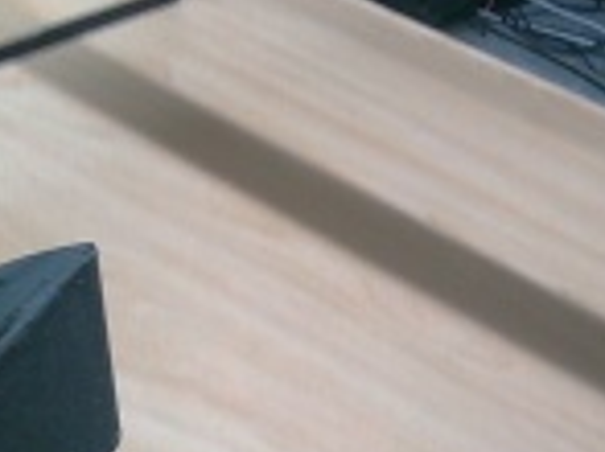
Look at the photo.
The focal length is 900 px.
Query: The point at (331, 343) — depth?
Result: From the viewpoint of this photo, the point at (331, 343) is 31.5 centimetres away.
Query: The point at (30, 39) — depth?
Result: From the viewpoint of this photo, the point at (30, 39) is 46.1 centimetres away.
Query: The point at (335, 14) — depth?
Result: From the viewpoint of this photo, the point at (335, 14) is 52.5 centimetres away.
Query: The point at (55, 55) — depth?
Result: From the viewpoint of this photo, the point at (55, 55) is 45.2 centimetres away.
Query: The point at (244, 158) — depth?
Result: From the viewpoint of this photo, the point at (244, 158) is 39.9 centimetres away.
Query: The point at (146, 400) — depth?
Result: From the viewpoint of this photo, the point at (146, 400) is 28.8 centimetres away.
Query: How far away does the point at (228, 199) sit from the point where this was shot?
Result: The point at (228, 199) is at a depth of 37.4 centimetres.
